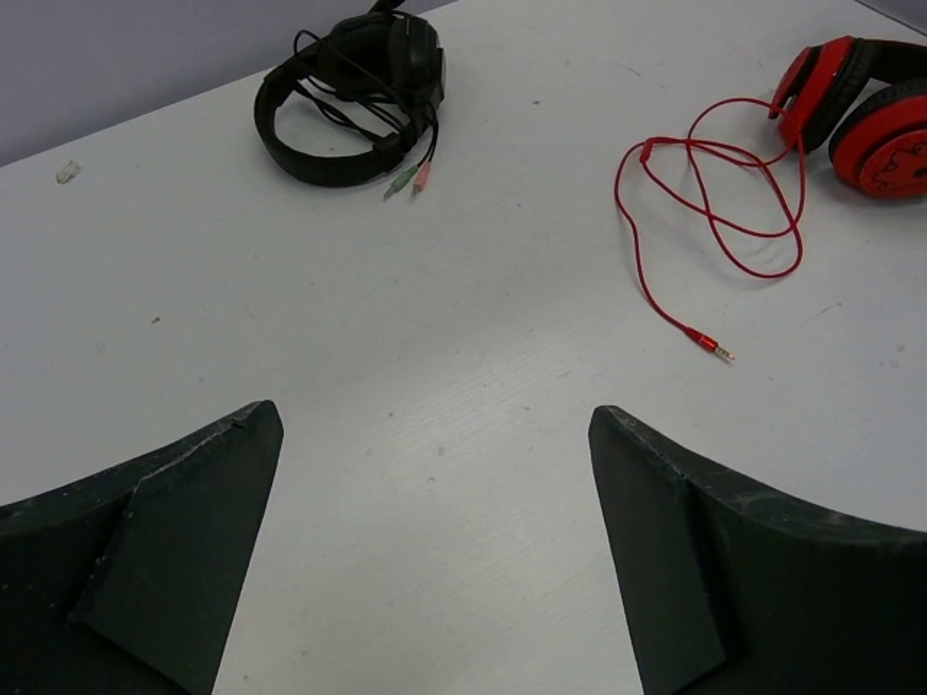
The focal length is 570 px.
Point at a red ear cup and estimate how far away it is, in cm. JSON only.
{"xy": [879, 144], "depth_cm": 42.4}
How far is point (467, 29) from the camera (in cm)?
64.3
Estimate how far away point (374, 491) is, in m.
0.370
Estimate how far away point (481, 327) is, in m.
0.430
